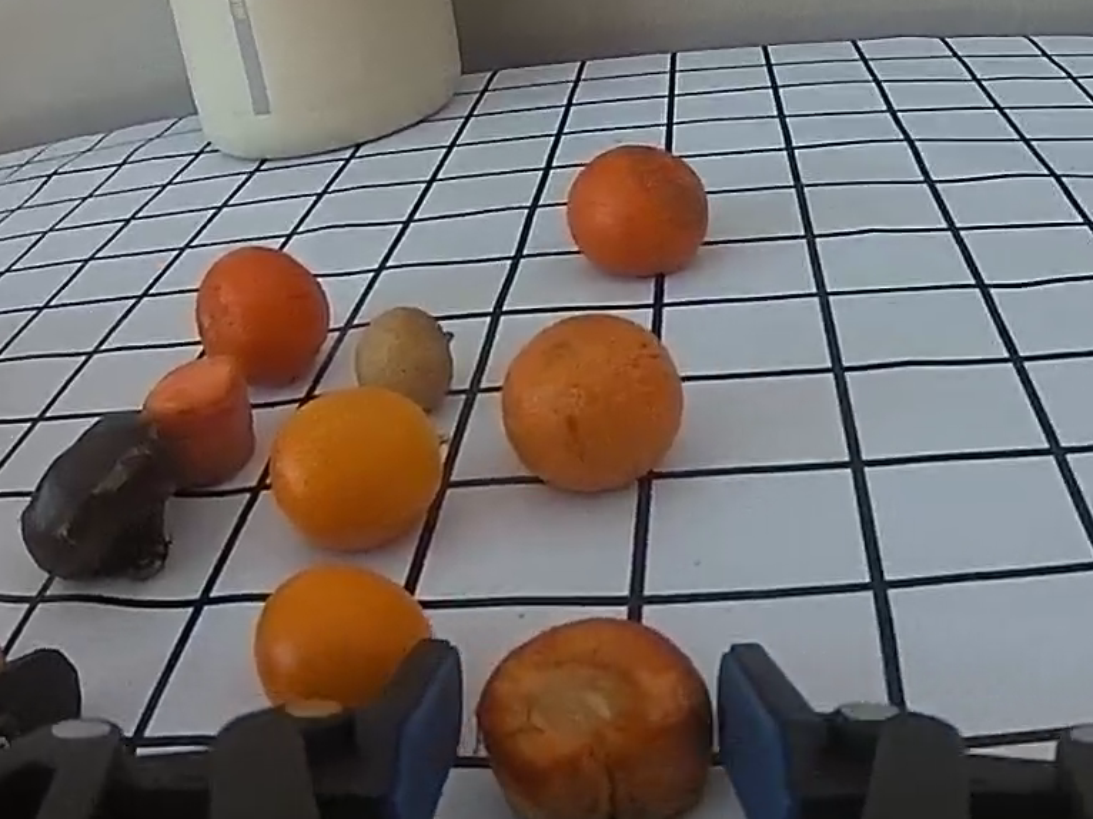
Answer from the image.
Q1. Looking at a see-through print of this image from the printed side, is the round orange fruit located at (588, 401) to the left or right of the dark wrinkled fruit located at (97, 511)?
A1. Right.

Q2. Cutting the print down the middle and keeping only the left piece, would you still have most of the dark wrinkled fruit located at (97, 511)?
A2. Yes.

